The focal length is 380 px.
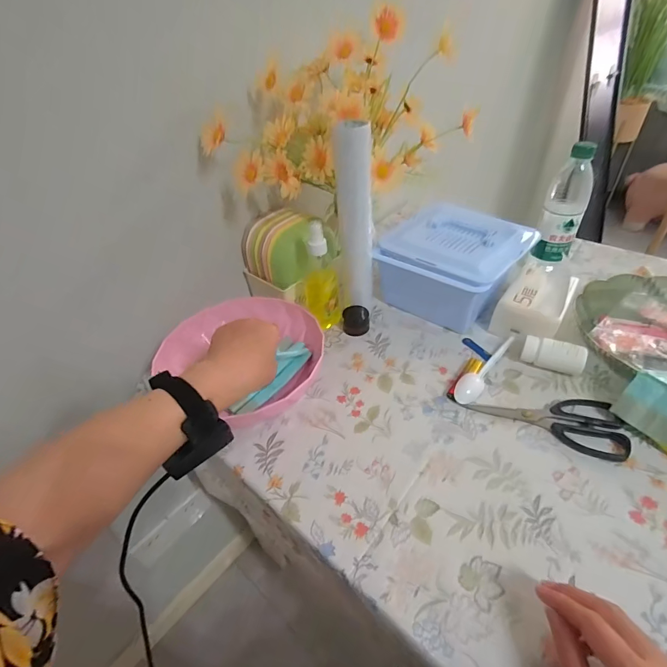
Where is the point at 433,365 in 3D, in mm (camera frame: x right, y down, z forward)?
(151, 48, 565)

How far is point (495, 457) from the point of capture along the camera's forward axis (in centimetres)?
44.7

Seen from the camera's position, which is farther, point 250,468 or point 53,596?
point 250,468

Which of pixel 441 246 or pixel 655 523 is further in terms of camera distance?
pixel 441 246

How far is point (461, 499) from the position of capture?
414 mm

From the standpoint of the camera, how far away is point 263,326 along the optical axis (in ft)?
1.436

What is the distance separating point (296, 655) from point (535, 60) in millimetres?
2030

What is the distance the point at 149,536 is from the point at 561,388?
0.813m

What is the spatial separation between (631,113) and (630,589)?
8.612 ft

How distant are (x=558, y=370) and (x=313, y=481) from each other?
37.3 cm

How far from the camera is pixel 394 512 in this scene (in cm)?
40.7

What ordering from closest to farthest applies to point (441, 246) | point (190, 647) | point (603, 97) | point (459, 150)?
point (441, 246) < point (190, 647) < point (459, 150) < point (603, 97)

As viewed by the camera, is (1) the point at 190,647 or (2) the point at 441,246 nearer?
(2) the point at 441,246

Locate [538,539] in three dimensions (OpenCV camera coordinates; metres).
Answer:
(0.208, 0.208, 0.380)

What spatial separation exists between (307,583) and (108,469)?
0.940 m

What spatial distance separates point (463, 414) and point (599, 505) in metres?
0.167

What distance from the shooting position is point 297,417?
0.510 meters

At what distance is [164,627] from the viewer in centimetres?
90.7

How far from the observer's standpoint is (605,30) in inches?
58.49

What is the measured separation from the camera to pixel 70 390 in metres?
0.570

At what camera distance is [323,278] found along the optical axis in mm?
604

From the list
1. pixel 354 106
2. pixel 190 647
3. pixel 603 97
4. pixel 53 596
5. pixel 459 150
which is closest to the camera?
pixel 53 596

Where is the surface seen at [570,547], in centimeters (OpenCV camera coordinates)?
(23.5, 21.2, 37.2)
